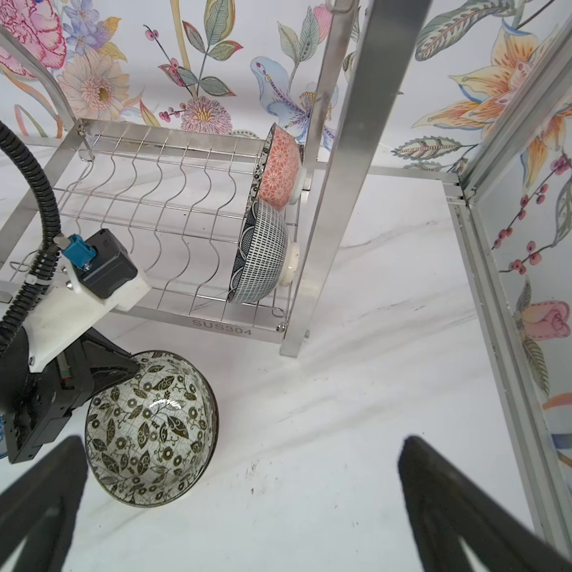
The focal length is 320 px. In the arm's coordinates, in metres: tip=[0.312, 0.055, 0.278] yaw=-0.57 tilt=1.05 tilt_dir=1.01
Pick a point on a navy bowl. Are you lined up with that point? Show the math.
Navy bowl: pixel (259, 258)
Where the gripper would land if lowered vertically: (240, 484)
Gap right in the image ≈ 0.020 m
Gap up in the image ≈ 0.169 m
Image right, in the arm's axes = (cos(yaw), sin(yaw)) = (cos(-0.57), sin(-0.57)) = (0.842, -0.540)
Image up, in the arm's axes = (-sin(yaw), cos(yaw)) = (0.540, 0.842)
Move = gap right × image right + gap up × image up = 0.020 × (0.842, -0.540) + 0.169 × (0.540, 0.842) = (0.108, 0.131) m
Target = tip + move = (0.312, 0.055) + (0.108, 0.131) = (0.420, 0.186) m
Distance to move = √(0.108² + 0.131²) = 0.170 m
Lined up (within 0.02 m)? 0.170 ≥ 0.02, so no
